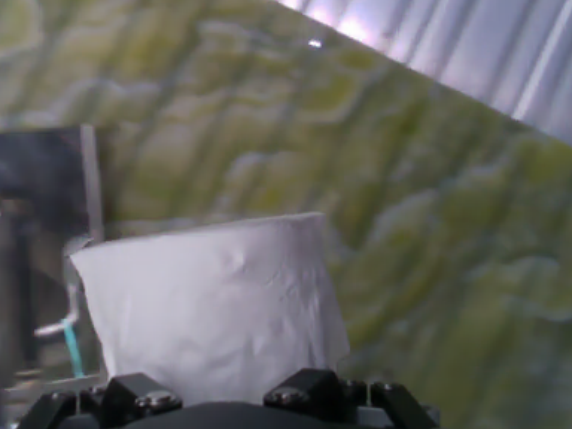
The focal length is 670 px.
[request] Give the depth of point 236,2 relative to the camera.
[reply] Looking through the camera, point 236,2 is about 43.9 centimeters away.
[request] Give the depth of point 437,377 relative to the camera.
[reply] Looking through the camera, point 437,377 is about 46.5 centimeters away.
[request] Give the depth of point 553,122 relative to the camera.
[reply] Looking through the camera, point 553,122 is about 47.4 centimeters away.
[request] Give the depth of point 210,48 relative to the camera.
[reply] Looking through the camera, point 210,48 is about 43.7 centimeters away.
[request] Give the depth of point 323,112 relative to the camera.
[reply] Looking through the camera, point 323,112 is about 44.9 centimeters away.
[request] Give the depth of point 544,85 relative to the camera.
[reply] Looking through the camera, point 544,85 is about 47.3 centimeters away.
